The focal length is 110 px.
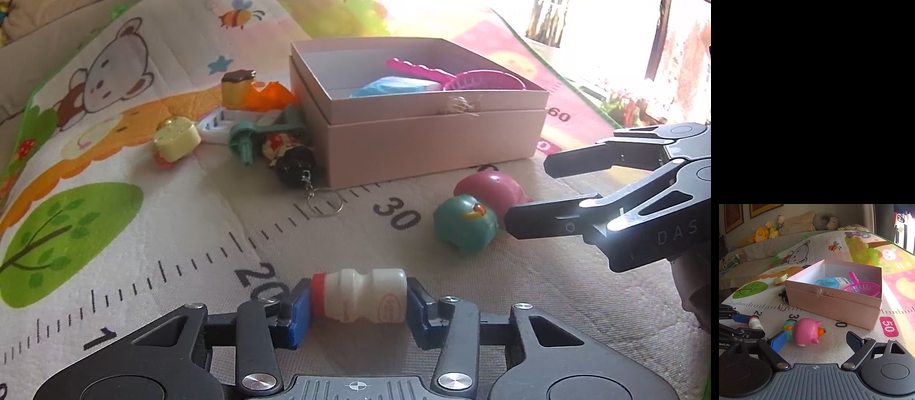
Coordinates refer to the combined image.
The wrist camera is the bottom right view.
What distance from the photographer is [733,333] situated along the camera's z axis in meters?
0.129

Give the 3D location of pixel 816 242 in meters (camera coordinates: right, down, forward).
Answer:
(-0.001, -0.391, 0.662)

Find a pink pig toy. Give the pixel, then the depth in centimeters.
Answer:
(808, 332), 16.1 centimeters

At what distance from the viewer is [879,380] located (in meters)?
0.039

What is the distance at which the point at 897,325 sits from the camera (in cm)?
18.8

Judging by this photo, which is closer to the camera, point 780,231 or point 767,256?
point 780,231

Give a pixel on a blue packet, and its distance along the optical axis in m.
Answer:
(826,282), 0.260 m

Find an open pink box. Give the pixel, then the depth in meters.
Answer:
[834, 303], 0.199 meters

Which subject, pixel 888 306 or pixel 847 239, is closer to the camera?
pixel 888 306

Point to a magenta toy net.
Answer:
(862, 286)

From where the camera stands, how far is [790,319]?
0.769ft

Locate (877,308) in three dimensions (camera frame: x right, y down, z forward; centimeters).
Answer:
(9.7, 1.0, 16.2)

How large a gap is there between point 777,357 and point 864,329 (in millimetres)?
174

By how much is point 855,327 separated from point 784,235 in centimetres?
144.6

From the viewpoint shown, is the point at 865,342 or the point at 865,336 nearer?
the point at 865,342

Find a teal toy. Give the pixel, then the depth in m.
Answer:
(789, 329), 0.172 m

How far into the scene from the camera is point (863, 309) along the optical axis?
0.176 m

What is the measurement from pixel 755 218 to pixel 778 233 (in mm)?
734

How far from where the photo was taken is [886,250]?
1.369 ft

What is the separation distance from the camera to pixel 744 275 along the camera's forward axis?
924mm

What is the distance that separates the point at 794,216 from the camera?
119.9 cm

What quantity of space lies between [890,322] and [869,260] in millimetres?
351
